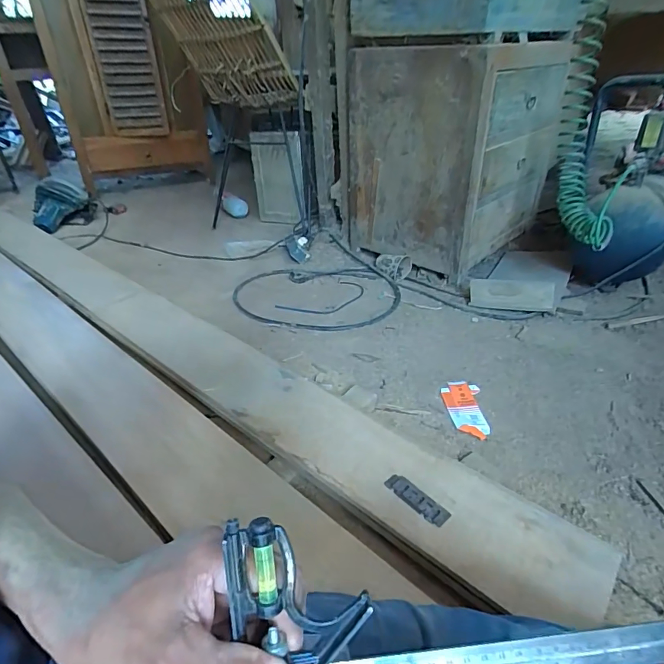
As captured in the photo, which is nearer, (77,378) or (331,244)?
(77,378)

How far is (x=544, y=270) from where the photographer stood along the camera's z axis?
1.20 meters

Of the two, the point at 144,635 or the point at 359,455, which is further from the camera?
the point at 359,455

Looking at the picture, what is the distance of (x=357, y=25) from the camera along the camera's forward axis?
41.38 inches

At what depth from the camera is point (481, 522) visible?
0.53m

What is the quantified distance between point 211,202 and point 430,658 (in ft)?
6.30

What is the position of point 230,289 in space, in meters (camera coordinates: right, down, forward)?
(-0.293, -0.122, 1.222)

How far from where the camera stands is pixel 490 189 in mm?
1095

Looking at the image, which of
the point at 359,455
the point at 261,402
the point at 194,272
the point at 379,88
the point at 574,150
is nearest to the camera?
the point at 359,455

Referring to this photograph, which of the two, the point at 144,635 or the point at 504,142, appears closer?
the point at 144,635

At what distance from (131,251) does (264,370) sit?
94.4 cm

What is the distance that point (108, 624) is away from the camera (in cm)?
21.3

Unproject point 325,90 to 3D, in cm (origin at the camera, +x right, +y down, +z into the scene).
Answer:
(-1.9, -73.1, 127.7)

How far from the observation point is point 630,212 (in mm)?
948

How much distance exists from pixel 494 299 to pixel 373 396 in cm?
46.3

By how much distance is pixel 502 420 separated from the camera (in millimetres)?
761

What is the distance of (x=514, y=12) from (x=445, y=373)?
29.11 inches

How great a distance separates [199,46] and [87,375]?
39.39 inches

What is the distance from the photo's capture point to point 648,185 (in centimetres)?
97.1

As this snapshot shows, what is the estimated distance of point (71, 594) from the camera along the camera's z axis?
22.9 centimetres

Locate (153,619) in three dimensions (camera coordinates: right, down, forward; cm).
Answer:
(-9.0, 14.5, 21.3)

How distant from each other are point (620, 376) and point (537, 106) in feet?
2.39

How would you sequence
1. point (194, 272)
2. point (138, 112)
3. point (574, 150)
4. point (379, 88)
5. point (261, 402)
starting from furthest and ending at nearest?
point (138, 112) > point (194, 272) > point (379, 88) > point (574, 150) > point (261, 402)
